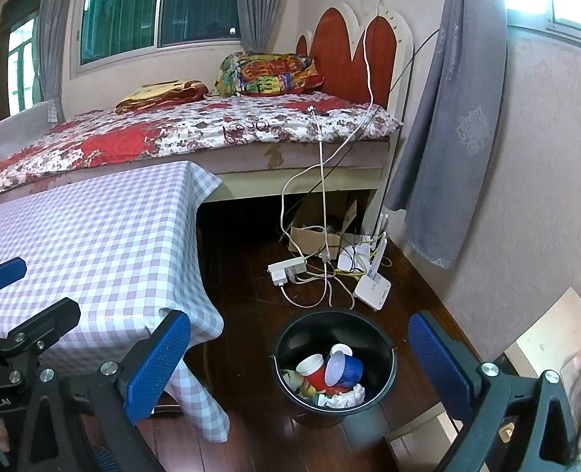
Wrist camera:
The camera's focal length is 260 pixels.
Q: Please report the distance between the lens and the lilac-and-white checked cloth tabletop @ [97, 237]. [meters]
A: 0.384 m
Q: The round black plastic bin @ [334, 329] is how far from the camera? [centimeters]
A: 56.5 cm
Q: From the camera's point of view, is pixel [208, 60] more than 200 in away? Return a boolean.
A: False
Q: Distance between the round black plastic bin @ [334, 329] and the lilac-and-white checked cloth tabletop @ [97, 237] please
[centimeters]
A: 53.6 cm
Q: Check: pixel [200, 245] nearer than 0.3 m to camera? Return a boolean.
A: False
